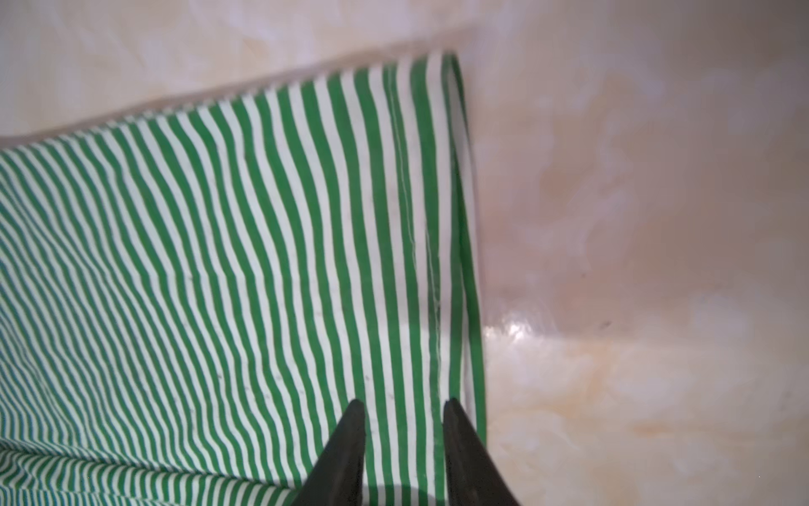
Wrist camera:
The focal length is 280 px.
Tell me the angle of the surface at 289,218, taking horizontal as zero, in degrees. 1
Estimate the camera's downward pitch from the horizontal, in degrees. 68
